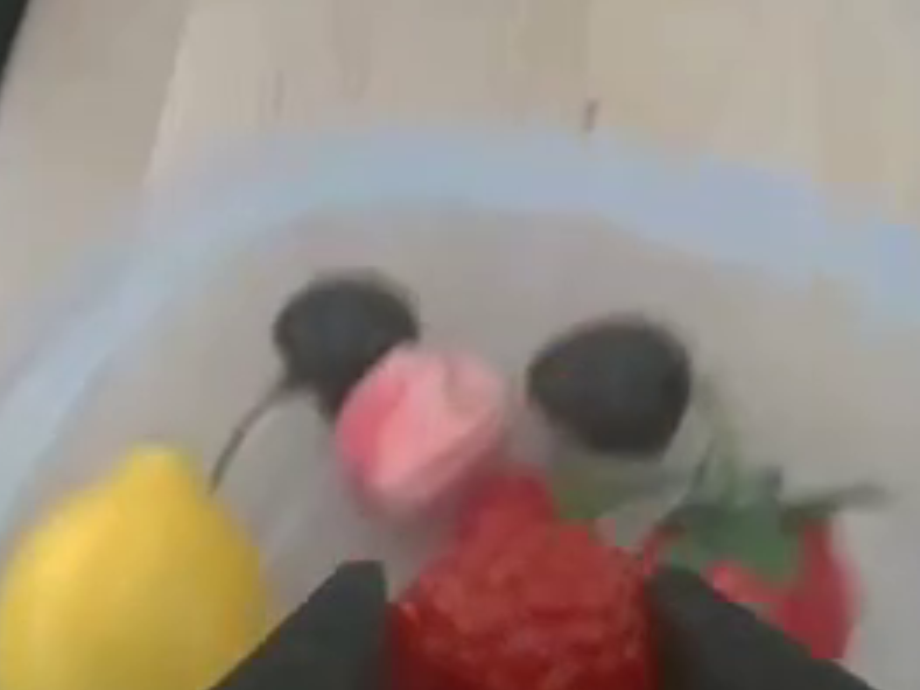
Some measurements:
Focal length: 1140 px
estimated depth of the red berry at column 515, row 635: 0.094 m.
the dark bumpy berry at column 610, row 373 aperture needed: 0.026 m.
